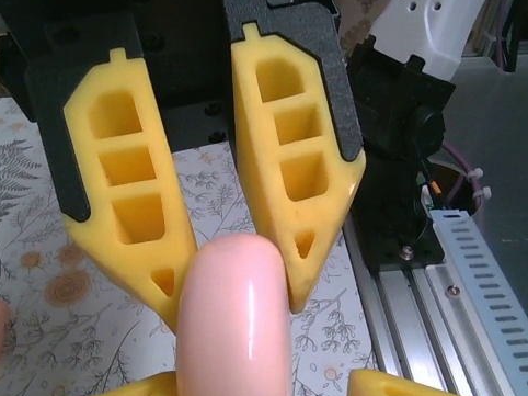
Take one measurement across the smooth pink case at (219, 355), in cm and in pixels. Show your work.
True size ~ 2.1 cm
Edges: (177, 357), (290, 353)
Size in the image = sqrt((290 - 177)**2 + (357 - 353)**2) = 113 px
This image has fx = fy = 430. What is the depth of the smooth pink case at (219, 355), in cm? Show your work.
Distance = focal length * true size / size in the image = 430 * 2.1 / 113 = 8.0 cm
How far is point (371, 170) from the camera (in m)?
0.393
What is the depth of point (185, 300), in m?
0.079
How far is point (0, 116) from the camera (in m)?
0.571
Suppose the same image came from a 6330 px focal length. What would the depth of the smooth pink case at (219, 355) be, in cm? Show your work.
Distance = focal length * true size / size in the image = 6330 * 2.1 / 113 = 117.6 cm
